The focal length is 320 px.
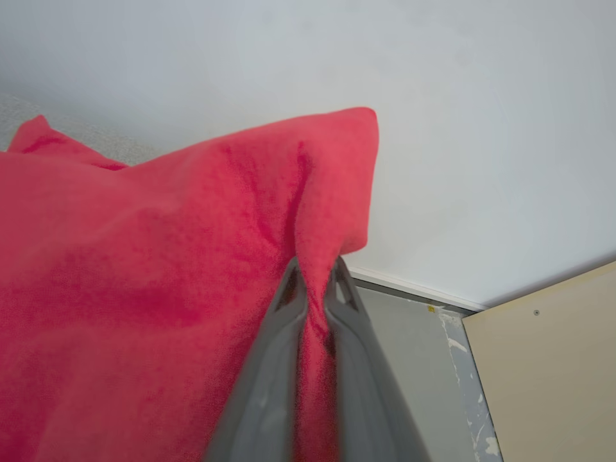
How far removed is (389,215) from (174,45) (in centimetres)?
34.4

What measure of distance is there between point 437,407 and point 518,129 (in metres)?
0.591

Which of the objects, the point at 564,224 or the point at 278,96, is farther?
the point at 564,224

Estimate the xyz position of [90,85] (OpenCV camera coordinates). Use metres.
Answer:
(-0.219, -0.147, 0.332)

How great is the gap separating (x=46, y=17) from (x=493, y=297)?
2.878 feet

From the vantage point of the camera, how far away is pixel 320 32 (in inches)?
11.75

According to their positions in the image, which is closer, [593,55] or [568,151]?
[593,55]

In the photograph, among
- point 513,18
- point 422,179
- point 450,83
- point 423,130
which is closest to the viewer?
point 513,18

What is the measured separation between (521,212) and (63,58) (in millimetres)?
621

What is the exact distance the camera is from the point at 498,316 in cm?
75.2

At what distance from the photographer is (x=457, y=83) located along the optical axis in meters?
0.334

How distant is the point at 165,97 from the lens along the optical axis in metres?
0.344

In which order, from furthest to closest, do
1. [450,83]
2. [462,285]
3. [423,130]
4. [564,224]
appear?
[462,285], [564,224], [423,130], [450,83]

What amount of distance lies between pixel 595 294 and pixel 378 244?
497 millimetres

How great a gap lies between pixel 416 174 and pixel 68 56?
1.322 ft

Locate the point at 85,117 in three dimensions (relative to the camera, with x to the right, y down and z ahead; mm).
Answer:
(-242, -123, 358)

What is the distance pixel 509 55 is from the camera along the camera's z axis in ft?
1.023

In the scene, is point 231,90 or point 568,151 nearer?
point 231,90

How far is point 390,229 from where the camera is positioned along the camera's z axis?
51.7 centimetres

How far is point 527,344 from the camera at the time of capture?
0.653 m

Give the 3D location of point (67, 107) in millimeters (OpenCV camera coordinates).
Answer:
(-255, -131, 348)

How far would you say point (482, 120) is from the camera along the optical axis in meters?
0.367

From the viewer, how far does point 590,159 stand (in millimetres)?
409
